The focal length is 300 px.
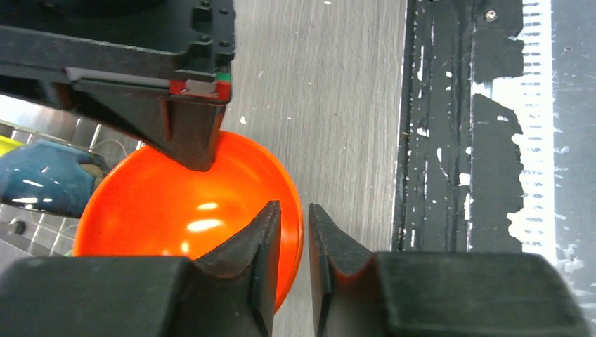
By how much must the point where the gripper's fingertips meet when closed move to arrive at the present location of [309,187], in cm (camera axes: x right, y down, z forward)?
(1.6, 0.1, 19.6)

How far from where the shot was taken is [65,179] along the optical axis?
0.29 meters

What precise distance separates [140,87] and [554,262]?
1.108 feet

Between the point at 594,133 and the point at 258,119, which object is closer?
the point at 594,133

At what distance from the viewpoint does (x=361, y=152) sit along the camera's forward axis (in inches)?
13.17

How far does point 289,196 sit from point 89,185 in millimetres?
261

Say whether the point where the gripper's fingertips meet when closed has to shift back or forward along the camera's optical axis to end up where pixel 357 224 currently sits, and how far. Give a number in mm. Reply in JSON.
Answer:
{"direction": "forward", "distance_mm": 172}

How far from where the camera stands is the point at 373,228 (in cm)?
31.6

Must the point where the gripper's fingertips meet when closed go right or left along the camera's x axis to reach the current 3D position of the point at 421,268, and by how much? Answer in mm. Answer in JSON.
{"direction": "right", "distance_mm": 16}

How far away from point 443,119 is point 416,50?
8.6cm

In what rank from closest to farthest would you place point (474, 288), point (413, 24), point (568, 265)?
point (474, 288) < point (568, 265) < point (413, 24)

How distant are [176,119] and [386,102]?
0.26 meters

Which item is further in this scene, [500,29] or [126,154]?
[126,154]

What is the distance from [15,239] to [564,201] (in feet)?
2.34

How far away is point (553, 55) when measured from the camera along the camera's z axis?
29.2cm

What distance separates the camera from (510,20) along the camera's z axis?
1.014ft

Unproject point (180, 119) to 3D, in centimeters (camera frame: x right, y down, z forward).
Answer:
(-5.5, -2.4, 14.1)

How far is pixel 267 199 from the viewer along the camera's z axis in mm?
174

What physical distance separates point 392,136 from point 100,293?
0.32 m

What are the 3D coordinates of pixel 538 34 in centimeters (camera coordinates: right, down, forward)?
(24.0, -13.5, 29.9)

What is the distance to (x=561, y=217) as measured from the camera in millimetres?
266

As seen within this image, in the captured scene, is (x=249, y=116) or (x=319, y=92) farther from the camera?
(x=249, y=116)

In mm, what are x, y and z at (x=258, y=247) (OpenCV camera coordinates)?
(-11, 22, 86)

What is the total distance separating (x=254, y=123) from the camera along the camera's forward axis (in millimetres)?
382

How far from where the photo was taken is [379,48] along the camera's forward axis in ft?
1.15

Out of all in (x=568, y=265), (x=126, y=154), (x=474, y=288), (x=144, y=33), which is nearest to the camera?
(x=474, y=288)

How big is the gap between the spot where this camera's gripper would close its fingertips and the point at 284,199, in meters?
0.01
